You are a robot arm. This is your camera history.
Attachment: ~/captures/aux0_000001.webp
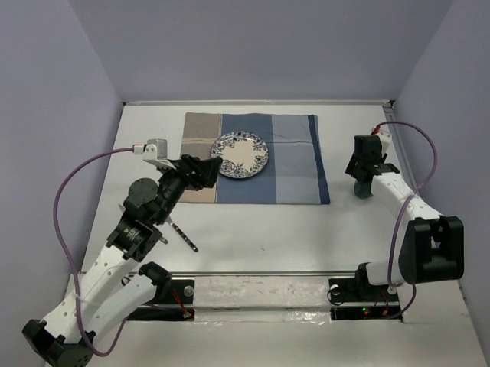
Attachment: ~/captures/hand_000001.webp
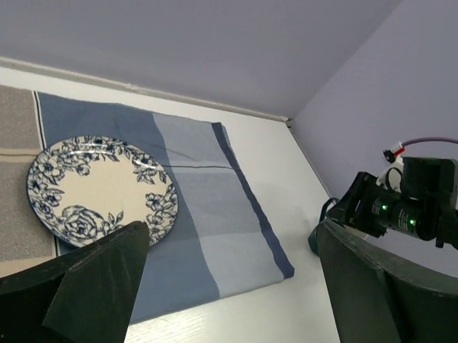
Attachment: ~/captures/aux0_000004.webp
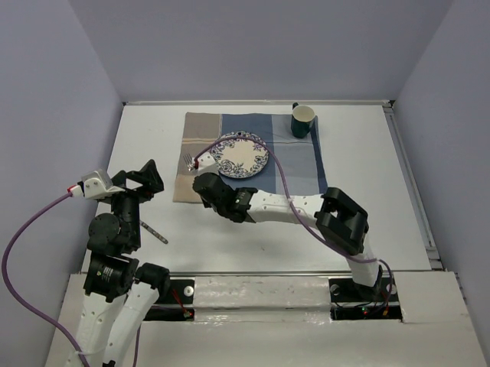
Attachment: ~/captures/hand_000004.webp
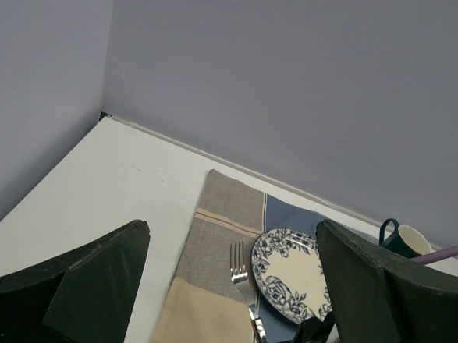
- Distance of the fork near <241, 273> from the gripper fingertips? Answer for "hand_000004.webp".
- 0.407 m
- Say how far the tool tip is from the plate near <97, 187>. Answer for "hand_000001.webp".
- 0.382 m
